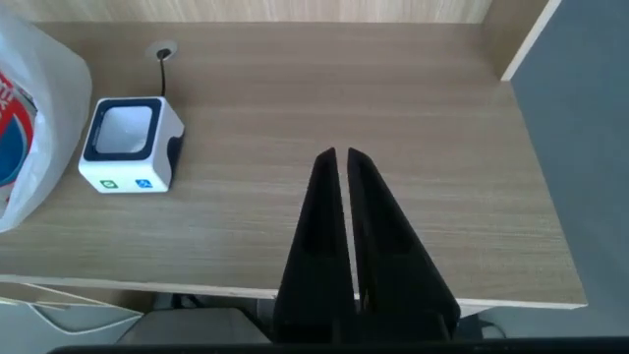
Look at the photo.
Query: From the camera's point of view, is the surface at (235,216) more than 200 millimeters away? (yes/no)
Result: yes
Query: From the camera's point of view, is the scanner seen at (128,145) more than 170 millimeters away? (yes/no)
Result: yes
Query: From the camera's point of view, is the surface at (99,46) more than 300 millimeters away? (yes/no)
Result: yes
Query: From the camera's point of view, is the surface at (507,127) more than 300 millimeters away? (yes/no)
Result: yes
Query: From the camera's point of view, is the surface at (255,17) more than 1000 millimeters away? (yes/no)
Result: no
Query: From the camera's point of view, is the surface at (28,330) more than 600 millimeters away? (yes/no)
Result: yes
Query: Depth to the surface at (5,311), please. Report lengths in mm.
Result: 1012 millimeters
Query: From where this photo was taken, how far away is the surface at (419,75) (mm)?
Result: 533 millimeters
